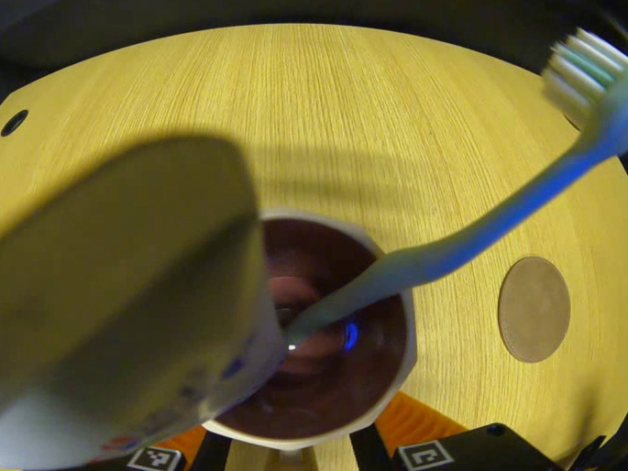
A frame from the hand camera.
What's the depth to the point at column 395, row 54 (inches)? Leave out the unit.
15.6

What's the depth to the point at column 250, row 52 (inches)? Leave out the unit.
14.5

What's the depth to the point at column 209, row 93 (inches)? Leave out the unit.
13.0

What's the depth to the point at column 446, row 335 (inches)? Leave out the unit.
9.3

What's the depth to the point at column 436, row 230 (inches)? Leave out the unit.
11.0

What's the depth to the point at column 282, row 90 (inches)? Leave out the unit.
13.5

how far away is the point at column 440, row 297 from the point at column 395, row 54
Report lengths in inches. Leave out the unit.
17.4

